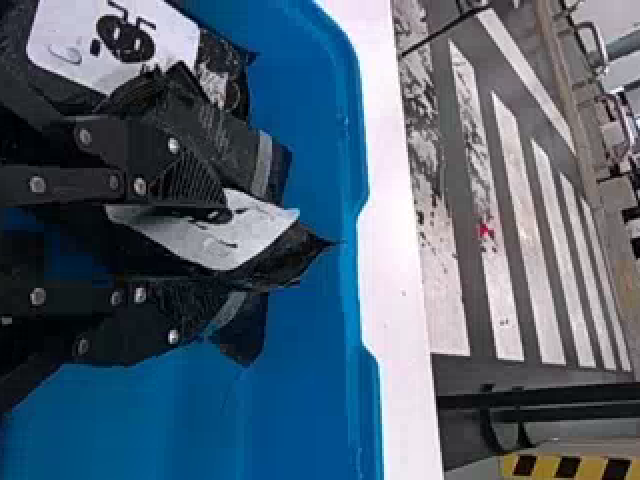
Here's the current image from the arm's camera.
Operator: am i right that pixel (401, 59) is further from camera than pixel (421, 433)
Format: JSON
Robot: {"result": true}
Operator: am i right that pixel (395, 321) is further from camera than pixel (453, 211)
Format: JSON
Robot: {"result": false}
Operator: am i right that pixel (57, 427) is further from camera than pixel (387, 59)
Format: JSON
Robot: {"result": false}
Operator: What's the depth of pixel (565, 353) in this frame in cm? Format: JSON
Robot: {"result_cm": 291.2}
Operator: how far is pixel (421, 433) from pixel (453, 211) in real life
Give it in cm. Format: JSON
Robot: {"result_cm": 200.2}
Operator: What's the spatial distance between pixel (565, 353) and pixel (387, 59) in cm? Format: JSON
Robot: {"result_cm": 310.3}
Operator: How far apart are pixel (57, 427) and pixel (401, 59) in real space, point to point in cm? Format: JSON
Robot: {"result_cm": 237.7}
